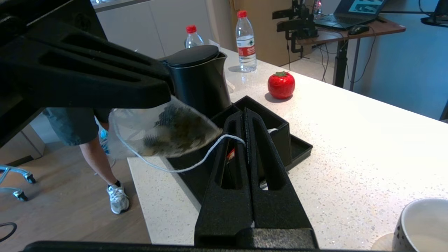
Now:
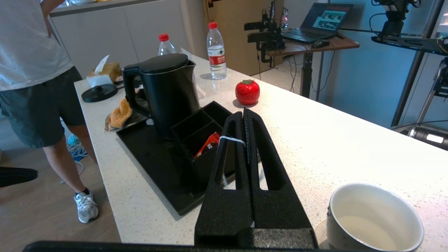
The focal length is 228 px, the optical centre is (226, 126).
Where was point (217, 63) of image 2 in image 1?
[247, 54]
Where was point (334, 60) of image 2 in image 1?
[374, 46]
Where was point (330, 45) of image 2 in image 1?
[370, 30]
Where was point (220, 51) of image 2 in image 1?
[250, 42]
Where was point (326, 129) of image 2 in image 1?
[374, 126]
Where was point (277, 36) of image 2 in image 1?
[309, 23]
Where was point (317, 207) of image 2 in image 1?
[372, 218]
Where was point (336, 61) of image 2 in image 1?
[375, 48]
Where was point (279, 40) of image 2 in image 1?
[311, 28]
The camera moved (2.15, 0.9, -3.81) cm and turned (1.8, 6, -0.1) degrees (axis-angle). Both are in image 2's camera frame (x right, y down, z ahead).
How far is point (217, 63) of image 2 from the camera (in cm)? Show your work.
Same point in image 1: (247, 54)
Lens distortion: small
Corrected for the turn = (247, 54) rotated by (-1.8, -6, 0.1) degrees = (223, 62)
Disparity in x = 223 - 217 = 6 px, too small to triangulate
Depth by eye: about 89.4 cm
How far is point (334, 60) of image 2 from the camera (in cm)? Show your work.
Same point in image 1: (374, 46)
Lens distortion: small
Corrected for the turn = (374, 46) rotated by (-1.8, -6, 0.1) degrees = (341, 59)
Disparity in x = 341 - 334 = 7 px, too small to triangulate
Depth by eye: about 151.1 cm
